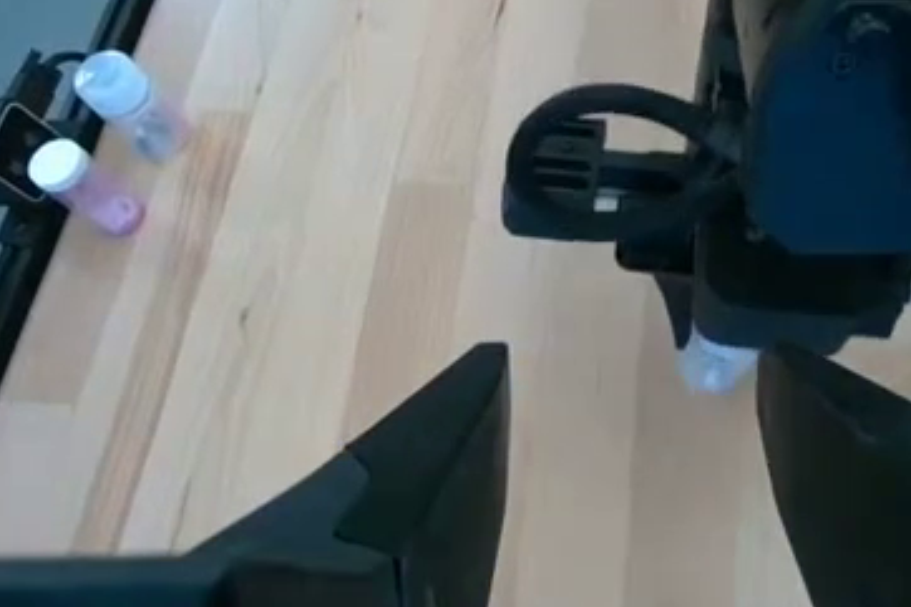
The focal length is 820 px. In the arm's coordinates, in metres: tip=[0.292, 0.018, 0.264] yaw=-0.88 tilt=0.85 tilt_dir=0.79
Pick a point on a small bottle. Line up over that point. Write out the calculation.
Small bottle: at (61, 170)
Where the gripper would land: (667, 578)
Error right in the image ≈ -0.288 m
Error up in the image ≈ 0.179 m
Image right, in the arm's axes = (cos(yaw), sin(yaw)) = (cos(-0.88), sin(-0.88)) = (0.637, -0.771)
Image up, in the arm's axes = (-sin(yaw), cos(yaw)) = (0.771, 0.637)
Move = error right × image right + error up × image up = -0.288 × (0.637, -0.771) + 0.179 × (0.771, 0.637) = (-0.045, 0.336) m
Goal = tip + move = (0.292, 0.018) + (-0.045, 0.336) = (0.247, 0.354) m
Distance to move = √((-0.045)² + 0.336²) = 0.339 m
Lined up before the move (within 0.02 m)? 0.339 ≥ 0.02, so no
